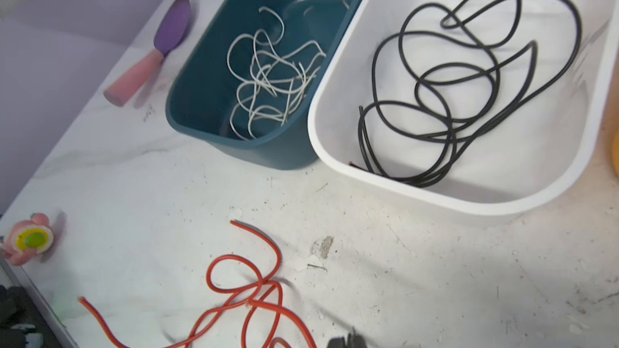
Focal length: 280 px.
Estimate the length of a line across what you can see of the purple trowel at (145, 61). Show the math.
Actual span: about 19.0 cm
Opposite edges: (113, 104), (189, 5)
Span in pixels = sqrt((189 - 113)^2 + (104 - 5)^2) = 125 px
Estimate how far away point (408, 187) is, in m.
0.153
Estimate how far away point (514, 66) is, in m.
0.228
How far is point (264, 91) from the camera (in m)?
0.318
